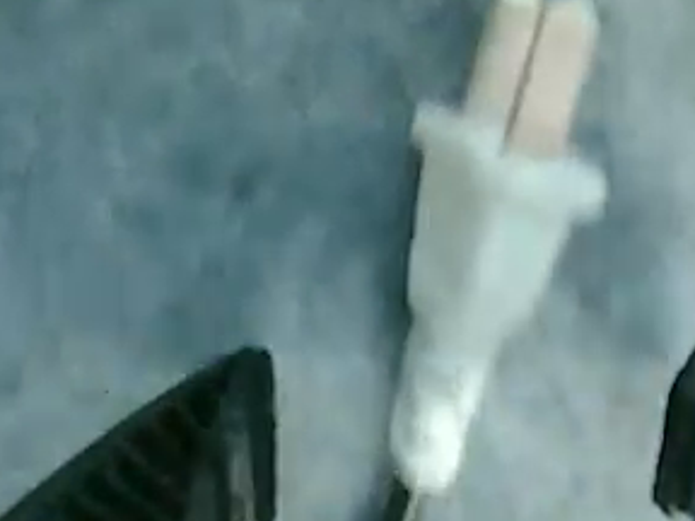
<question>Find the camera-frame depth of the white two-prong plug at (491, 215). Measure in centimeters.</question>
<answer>12.3 cm.</answer>
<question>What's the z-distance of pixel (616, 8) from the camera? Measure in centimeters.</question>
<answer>13.4 cm.</answer>
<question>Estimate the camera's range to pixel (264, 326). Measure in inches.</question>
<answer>5.5 in.</answer>
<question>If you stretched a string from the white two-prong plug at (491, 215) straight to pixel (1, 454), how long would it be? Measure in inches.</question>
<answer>2.8 in.</answer>
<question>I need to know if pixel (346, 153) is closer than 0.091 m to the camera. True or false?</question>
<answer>False.</answer>
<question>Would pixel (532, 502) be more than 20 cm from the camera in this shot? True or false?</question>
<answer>False.</answer>
